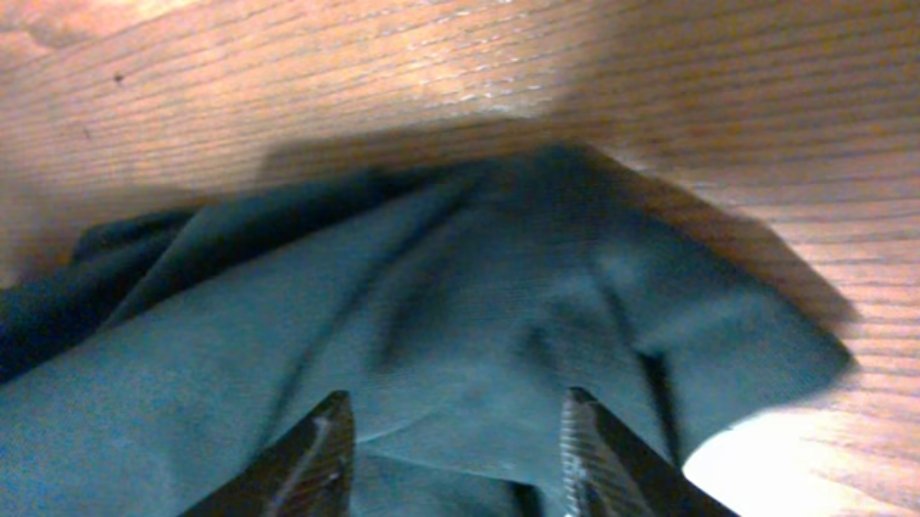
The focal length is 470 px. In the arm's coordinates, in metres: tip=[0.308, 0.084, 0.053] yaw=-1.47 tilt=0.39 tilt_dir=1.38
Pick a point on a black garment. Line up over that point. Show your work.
Black garment: at (457, 289)
Going straight down, the gripper lands at: (514, 329)
Offset right in the image ≈ -0.018 m
Offset up in the image ≈ 0.010 m
Image right, in the arm's axes = (cos(yaw), sin(yaw)) = (cos(-1.47), sin(-1.47)) = (0.101, -0.995)
Image up, in the arm's axes = (-sin(yaw), cos(yaw)) = (0.995, 0.101)
Move = offset right × image right + offset up × image up = -0.018 × (0.101, -0.995) + 0.010 × (0.995, 0.101) = (0.008, 0.019) m
New position = tip + move = (0.308, 0.084) + (0.008, 0.019) = (0.316, 0.103) m
Distance to move = √(0.008² + 0.019²) = 0.021 m
Lined up before the move (within 0.02 m)? 0.021 ≥ 0.02, so no
